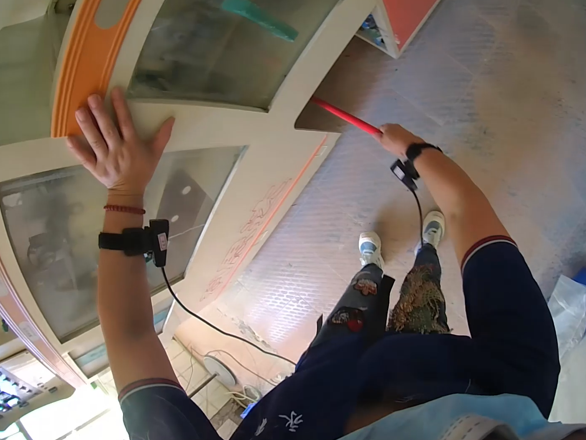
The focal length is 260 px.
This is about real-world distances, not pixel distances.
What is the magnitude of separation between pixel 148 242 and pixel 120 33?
0.270m

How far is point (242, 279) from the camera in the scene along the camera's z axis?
5.586 ft

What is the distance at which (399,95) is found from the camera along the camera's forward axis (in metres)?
0.977

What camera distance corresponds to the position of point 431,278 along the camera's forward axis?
0.658 m

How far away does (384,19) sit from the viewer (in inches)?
19.96

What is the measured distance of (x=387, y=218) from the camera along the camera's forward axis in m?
1.186

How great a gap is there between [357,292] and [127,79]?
0.727 metres

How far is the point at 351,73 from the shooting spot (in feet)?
3.302

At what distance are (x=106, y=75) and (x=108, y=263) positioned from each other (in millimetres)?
224

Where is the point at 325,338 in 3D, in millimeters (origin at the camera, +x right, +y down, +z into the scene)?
(77, 285, 567)

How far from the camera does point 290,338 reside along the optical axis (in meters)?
1.721

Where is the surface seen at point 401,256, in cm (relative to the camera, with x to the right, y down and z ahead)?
(53.1, 18.8, 117.8)

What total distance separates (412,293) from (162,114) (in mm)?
697

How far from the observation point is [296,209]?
1384 mm

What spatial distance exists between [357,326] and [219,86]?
2.015ft

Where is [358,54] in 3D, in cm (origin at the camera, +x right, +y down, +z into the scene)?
(29.4, -73.9, 95.2)

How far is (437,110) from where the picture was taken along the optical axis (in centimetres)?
91.5
